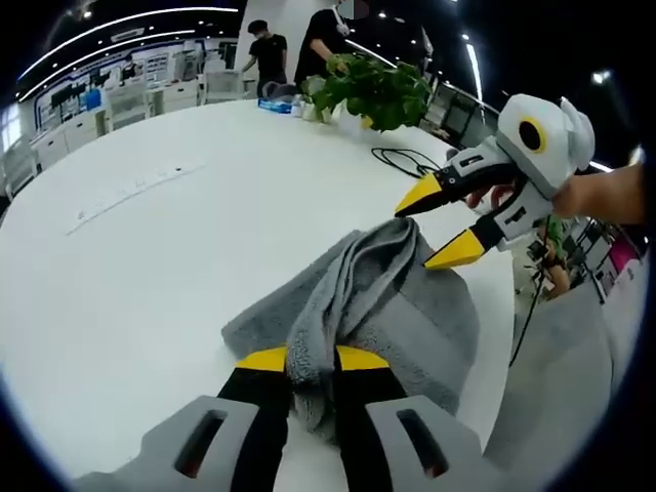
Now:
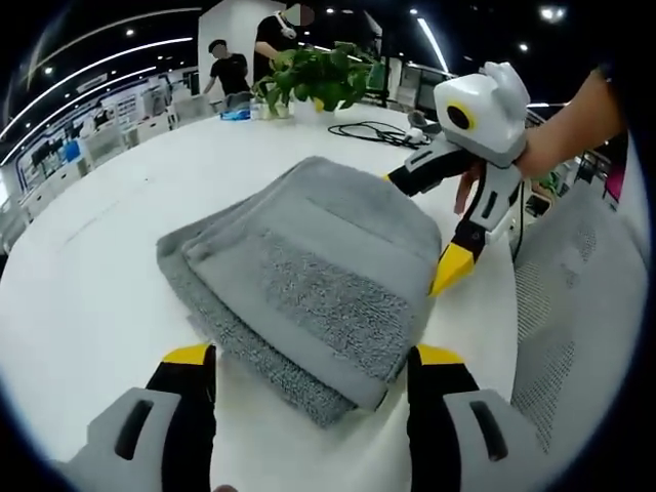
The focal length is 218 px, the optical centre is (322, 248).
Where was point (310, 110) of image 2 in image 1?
[355, 123]
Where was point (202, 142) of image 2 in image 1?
[240, 134]
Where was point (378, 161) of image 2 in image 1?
hidden
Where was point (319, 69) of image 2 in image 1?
[377, 86]
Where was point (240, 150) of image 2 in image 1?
[285, 158]
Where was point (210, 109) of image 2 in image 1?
[242, 86]
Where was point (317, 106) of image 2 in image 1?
[364, 122]
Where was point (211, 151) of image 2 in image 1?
[253, 150]
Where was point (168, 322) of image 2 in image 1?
hidden
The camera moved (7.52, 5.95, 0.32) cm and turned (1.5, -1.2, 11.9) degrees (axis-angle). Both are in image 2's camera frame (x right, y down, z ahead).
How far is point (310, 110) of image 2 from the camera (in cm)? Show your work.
Match in image 1: (355, 123)
Lens distortion: too large to triangulate
Depth by eye ≈ 58.3 cm
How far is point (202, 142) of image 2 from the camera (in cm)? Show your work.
Match in image 1: (240, 134)
Lens distortion: too large to triangulate
Depth by eye ≈ 46.8 cm
